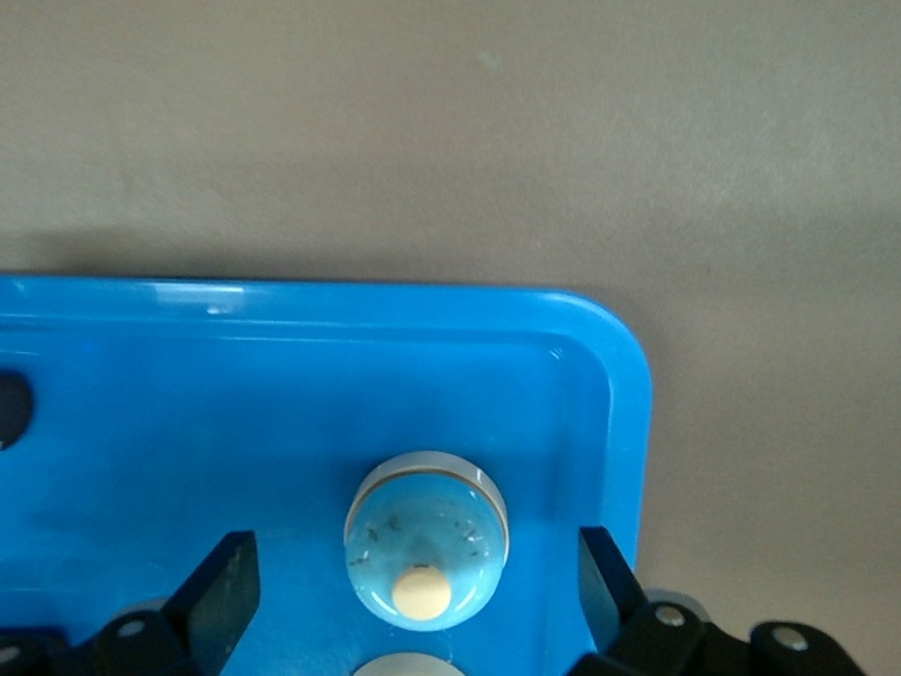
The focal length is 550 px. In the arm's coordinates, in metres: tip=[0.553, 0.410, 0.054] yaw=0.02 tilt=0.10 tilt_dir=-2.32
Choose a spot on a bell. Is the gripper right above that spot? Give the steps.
Bell: pixel (424, 535)
Where the gripper would land: (427, 495)
Offset right in the image ≈ -0.001 m
Offset up in the image ≈ -0.012 m
Image right, in the arm's axes = (cos(yaw), sin(yaw)) = (cos(0.02), sin(0.02)) = (1.000, 0.020)
Image up, in the arm's axes = (-sin(yaw), cos(yaw)) = (-0.020, 1.000)
Move = offset right · image right + offset up · image up = -0.001 · (1.000, 0.020) + (-0.012) · (-0.020, 1.000) = (-0.001, -0.012) m
Target = tip + move = (0.553, 0.410) + (-0.001, -0.012) = (0.552, 0.398) m
Distance to move = √((-0.001)² + (-0.012)²) = 0.012 m
Lined up (within 0.02 m)? 0.012 < 0.02, so yes
